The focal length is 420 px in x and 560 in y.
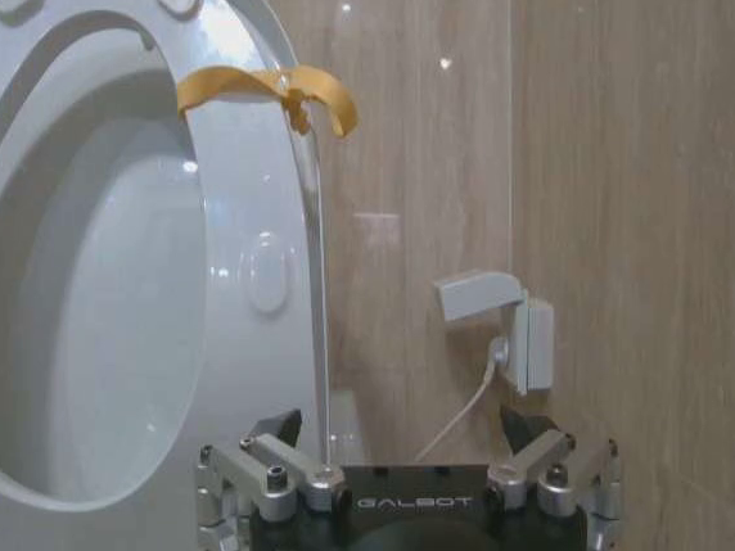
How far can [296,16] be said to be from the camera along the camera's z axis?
2.228ft

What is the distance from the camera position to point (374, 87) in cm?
67.6

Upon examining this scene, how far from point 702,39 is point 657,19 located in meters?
0.05

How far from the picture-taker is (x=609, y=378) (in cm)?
36.5

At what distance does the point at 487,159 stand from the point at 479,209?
0.06m

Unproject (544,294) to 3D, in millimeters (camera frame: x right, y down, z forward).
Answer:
(220, 18, 503)

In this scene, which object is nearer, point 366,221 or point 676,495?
point 676,495

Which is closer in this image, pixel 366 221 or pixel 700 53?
pixel 700 53

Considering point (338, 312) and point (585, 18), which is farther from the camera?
point (338, 312)

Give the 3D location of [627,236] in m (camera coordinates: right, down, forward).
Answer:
(0.218, -0.024, 0.335)

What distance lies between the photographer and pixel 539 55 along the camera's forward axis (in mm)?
515

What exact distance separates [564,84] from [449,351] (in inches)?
13.13

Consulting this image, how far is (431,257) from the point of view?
0.66 m

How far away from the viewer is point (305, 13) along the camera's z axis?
0.68 meters

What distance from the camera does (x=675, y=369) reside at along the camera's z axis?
0.927ft

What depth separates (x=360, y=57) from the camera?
0.68m

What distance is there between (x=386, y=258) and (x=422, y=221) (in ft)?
0.24
